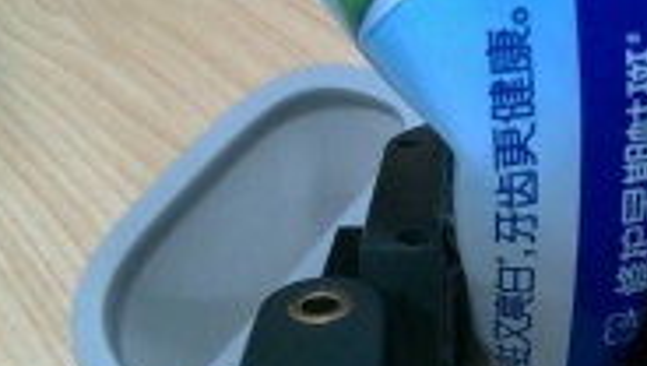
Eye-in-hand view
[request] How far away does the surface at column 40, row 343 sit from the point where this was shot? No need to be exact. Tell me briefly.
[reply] Estimated at 28 cm.
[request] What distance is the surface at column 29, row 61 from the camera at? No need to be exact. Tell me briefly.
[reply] Around 35 cm.
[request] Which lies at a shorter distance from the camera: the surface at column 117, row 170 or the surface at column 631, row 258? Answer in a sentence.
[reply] The surface at column 631, row 258 is in front.
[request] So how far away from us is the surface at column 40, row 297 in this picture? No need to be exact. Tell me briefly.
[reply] About 28 cm.
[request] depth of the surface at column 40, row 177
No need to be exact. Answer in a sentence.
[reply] I'd say 31 cm.
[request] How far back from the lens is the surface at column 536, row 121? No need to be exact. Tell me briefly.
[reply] About 6 cm.
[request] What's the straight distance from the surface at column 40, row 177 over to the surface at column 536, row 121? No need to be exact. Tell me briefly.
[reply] Around 28 cm, point to point.
